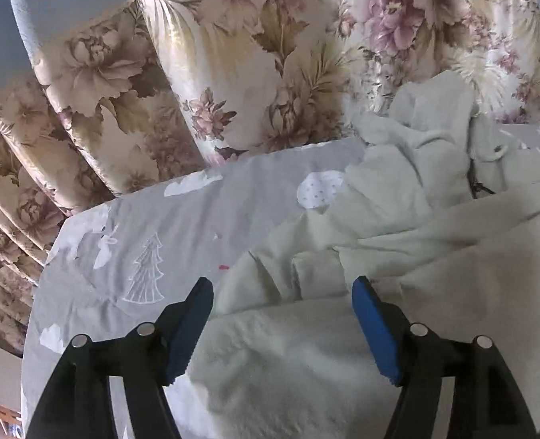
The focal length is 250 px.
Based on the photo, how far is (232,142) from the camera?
0.906 feet

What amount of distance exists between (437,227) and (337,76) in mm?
291

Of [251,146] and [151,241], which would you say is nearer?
[151,241]

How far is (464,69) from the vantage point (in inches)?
10.56

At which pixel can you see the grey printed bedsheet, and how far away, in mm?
[201, 219], 238 mm

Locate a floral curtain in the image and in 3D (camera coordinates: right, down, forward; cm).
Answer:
[241,63], at (-3.2, -16.3, 22.1)

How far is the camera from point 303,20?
245 millimetres

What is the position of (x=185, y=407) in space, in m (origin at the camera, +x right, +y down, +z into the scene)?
(-0.061, 0.132, 0.129)

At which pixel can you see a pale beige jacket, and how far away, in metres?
(421, 251), 0.127 metres

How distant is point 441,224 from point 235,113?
0.225 metres

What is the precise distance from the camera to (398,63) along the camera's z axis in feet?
0.794

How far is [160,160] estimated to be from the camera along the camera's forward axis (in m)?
0.370

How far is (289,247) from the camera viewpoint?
0.161 metres

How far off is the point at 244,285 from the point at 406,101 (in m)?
0.230

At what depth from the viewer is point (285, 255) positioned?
15.7cm

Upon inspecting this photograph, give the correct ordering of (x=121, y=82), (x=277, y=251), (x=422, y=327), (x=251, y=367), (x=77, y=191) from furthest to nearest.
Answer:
(x=77, y=191) → (x=121, y=82) → (x=277, y=251) → (x=251, y=367) → (x=422, y=327)

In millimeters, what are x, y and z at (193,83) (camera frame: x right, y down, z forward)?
(-79, -138, 216)

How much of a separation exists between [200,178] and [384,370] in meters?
0.265

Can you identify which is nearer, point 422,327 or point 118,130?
point 422,327

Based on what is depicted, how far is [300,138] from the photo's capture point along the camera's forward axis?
35.4cm
